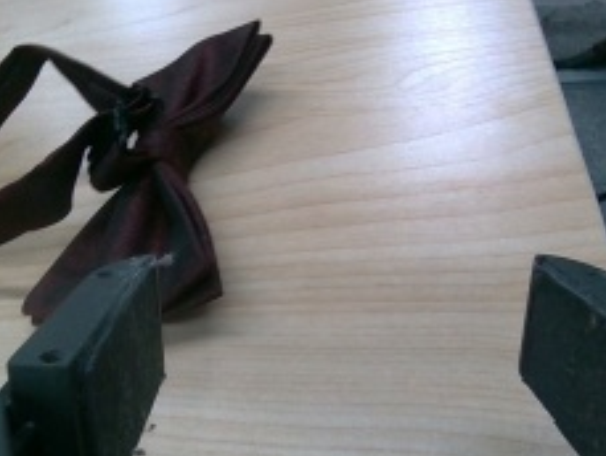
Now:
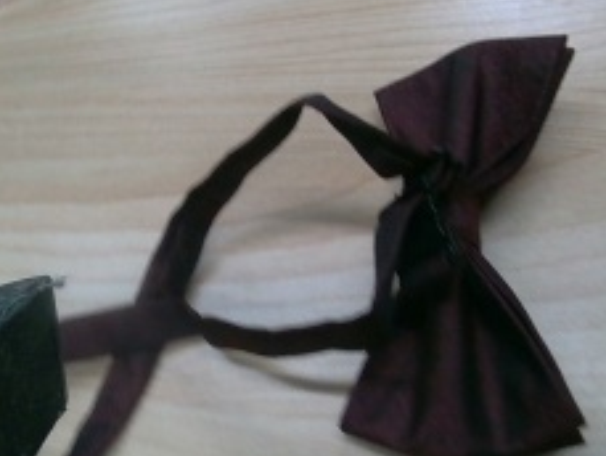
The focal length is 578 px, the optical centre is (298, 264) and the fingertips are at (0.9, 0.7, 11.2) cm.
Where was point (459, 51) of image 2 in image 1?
[192, 47]
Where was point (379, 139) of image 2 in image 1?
[92, 77]
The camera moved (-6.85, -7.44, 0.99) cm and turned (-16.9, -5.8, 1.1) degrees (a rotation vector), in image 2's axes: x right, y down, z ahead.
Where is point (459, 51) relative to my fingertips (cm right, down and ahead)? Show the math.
Same point in image 1: (192, 47)
Lens distortion: small
Without the rotation = (192, 47) rotated by (16.9, 5.8, -1.1) degrees = (232, -172)
Parallax in x = 232 - 459 = -227 px
Pixels from centre = 232 - 298 = -66 px
Depth = (focal length · move right - pixels from centre · move ahead) / parallax = (578 · (-6.85) - (-66) · 0.99) / (-227) = (-3959.3 - (-65.34)) / (-227) = -3893.96 / (-227) = 17.2 cm
Right of the camera = (x - centre x) · depth / focal length = (459 - 298) · 17.2 / 578 = 4.8 cm
Down from the camera = (y - centre y) · depth / focal length = (51 - 264) · 17.2 / 578 = -6.3 cm
From the fingertips = (right, down, depth) - fingertips = (4.8, -6.3, 17.2) - (0.9, 0.7, 11.2) = (3.9, -7.0, 6.0) cm
Is that point where the fingertips would close? no
